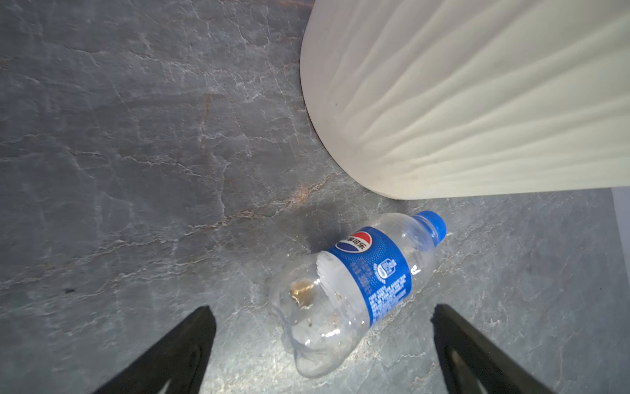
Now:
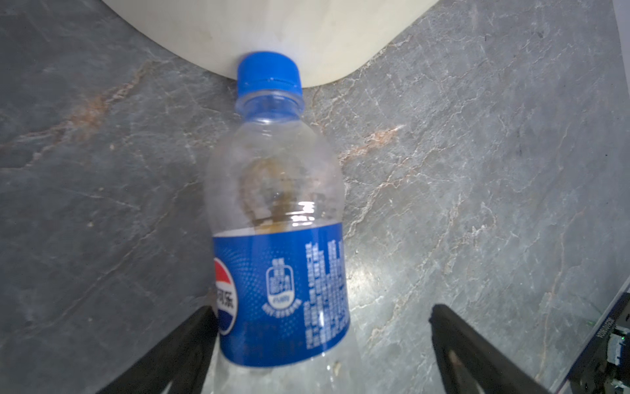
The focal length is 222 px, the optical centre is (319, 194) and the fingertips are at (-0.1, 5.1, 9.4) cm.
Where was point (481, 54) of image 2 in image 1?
[507, 194]
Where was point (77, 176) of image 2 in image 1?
[289, 227]
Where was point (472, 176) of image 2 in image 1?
[494, 279]
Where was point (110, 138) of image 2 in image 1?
[307, 210]
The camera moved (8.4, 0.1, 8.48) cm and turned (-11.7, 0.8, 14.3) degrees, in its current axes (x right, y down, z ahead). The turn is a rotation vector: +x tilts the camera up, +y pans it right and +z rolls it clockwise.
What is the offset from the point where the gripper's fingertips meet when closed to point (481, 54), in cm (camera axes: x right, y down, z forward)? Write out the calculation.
Match in image 1: (507, 194)
Lens distortion: small, but non-square pixels can throw off triangulation
Estimated depth: about 21.6 cm
Right of the camera: about 15.8 cm
Down from the camera: about -12.8 cm
From the fingertips = (right, down, depth) - fingertips = (15.8, -12.8, 21.6) - (-0.1, 5.1, 9.4) = (15.9, -17.9, 12.2) cm
Would closing now pinch that exact spot? no
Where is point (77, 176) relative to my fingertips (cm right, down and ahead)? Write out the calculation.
Match in image 1: (289, 227)
Lens distortion: small
Corrected for the turn = (289, 227) rotated by (11.7, -0.8, -14.3) degrees = (290, 189)
Shift in x = 290 - 77 = 213 px
Pixels from centre = 290 - 319 = -29 px
Depth = (focal length * move right - pixels from centre * move ahead) / shift = (222 * 8.4 - (-29) * 8.48) / 213 = (1864.8 - (-245.92)) / 213 = 2110.72 / 213 = 9.9 cm
Right of the camera = (x - centre x) * depth / focal length = (77 - 319) * 9.9 / 222 = -10.8 cm
Down from the camera = (y - centre y) * depth / focal length = (176 - 194) * 9.9 / 222 = -0.8 cm
From the fingertips = (right, down, depth) - fingertips = (-10.8, -0.8, 9.9) - (-0.1, 5.1, 9.4) = (-10.7, -5.9, 0.5) cm
Would closing now pinch that exact spot? no
